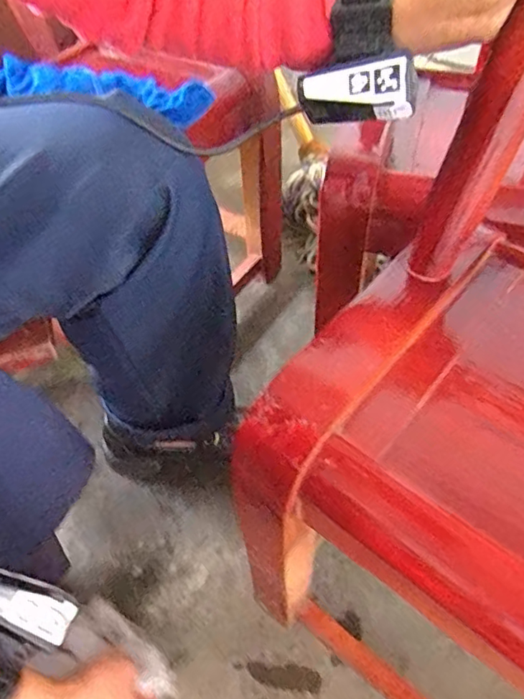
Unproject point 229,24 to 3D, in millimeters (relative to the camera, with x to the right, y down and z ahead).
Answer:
(-20, -199, 309)

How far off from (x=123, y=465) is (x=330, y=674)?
1.156 ft

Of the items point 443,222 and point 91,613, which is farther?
point 91,613

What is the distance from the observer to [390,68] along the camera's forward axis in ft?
0.960

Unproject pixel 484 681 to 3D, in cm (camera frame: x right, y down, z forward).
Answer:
(22.6, 33.8, 51.3)

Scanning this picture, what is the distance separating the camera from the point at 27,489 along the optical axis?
0.458 m

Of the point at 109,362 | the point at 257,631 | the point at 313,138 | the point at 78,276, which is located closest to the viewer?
the point at 78,276

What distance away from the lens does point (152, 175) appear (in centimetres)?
32.0

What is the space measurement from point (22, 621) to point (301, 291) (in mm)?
652

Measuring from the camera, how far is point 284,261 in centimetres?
90.5

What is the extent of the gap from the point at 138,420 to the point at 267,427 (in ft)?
0.947

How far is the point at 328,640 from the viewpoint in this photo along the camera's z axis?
0.500 m

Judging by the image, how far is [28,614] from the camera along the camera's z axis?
33.0 cm

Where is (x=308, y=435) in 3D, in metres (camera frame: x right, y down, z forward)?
(0.027, 0.050, 0.292)

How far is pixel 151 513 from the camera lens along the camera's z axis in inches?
25.22

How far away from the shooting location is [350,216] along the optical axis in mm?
482

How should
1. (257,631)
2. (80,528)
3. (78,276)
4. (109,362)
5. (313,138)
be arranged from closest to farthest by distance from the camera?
(78,276), (109,362), (257,631), (80,528), (313,138)

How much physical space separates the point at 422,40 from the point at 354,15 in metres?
0.048

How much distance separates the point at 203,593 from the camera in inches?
22.67

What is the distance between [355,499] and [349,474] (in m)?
0.014

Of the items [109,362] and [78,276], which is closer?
[78,276]

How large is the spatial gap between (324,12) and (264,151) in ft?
1.366

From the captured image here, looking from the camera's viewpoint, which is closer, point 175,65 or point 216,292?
point 216,292
